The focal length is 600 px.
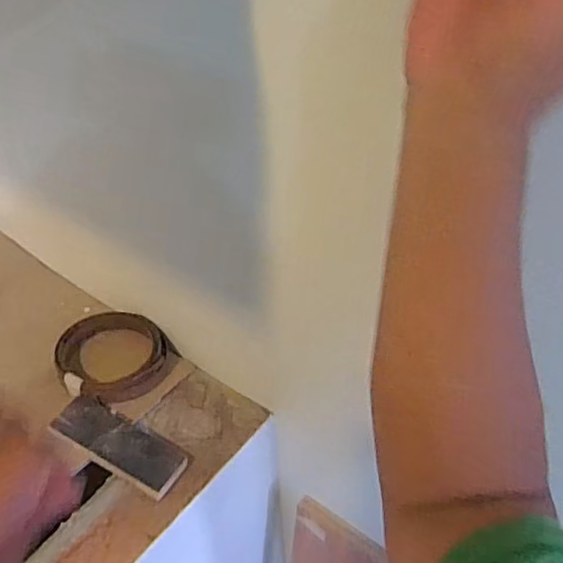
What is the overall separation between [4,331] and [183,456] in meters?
0.35

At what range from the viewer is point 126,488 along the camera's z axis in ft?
2.33

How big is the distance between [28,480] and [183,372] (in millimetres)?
616

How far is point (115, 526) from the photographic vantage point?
68.8 cm

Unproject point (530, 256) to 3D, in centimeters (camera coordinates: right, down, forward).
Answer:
(17.2, -1.8, 41.5)

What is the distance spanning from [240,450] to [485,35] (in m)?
0.62

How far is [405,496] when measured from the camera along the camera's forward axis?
34.5cm

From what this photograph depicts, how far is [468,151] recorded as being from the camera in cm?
26.4

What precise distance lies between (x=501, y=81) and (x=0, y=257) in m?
0.96

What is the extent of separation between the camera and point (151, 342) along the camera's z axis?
0.85m

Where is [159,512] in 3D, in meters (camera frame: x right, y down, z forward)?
(-0.141, 0.268, 0.696)

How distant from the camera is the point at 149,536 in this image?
68.1 cm

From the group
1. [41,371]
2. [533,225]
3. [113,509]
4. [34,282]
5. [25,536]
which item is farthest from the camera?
[34,282]

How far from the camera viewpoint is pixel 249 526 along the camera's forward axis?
2.846 feet

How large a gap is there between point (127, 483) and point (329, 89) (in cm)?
51.4

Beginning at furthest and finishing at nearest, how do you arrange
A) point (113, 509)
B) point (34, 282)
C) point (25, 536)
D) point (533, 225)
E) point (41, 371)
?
point (34, 282) → point (41, 371) → point (113, 509) → point (533, 225) → point (25, 536)

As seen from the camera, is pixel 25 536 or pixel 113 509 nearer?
pixel 25 536

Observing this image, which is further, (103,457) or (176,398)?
(176,398)

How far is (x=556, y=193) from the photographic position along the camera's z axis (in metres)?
0.39

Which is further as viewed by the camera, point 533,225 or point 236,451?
point 236,451

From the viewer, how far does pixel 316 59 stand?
0.44 meters

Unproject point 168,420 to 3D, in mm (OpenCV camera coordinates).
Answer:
(-148, 182, 788)

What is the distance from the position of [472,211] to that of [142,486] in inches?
22.44
